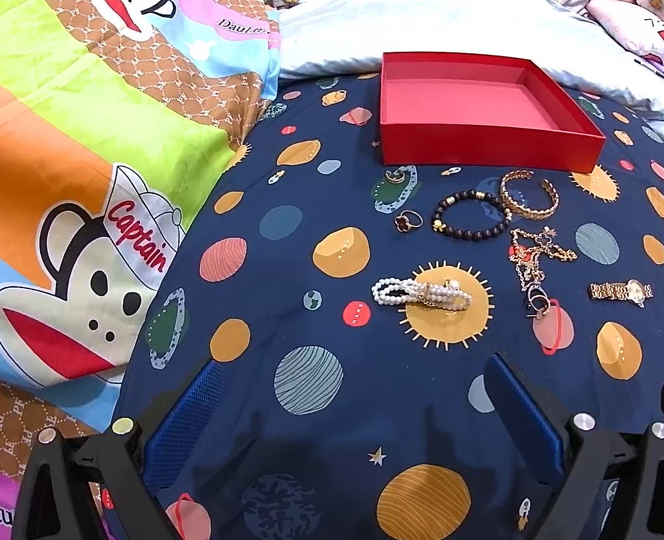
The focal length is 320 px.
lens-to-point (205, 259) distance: 11.0 inches
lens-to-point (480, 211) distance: 10.1 inches
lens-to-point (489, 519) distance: 5.0 inches
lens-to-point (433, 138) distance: 10.6 inches
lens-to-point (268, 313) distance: 9.3 inches
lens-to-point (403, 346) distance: 8.0 inches
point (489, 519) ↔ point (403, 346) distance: 5.2 inches
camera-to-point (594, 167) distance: 10.3 inches
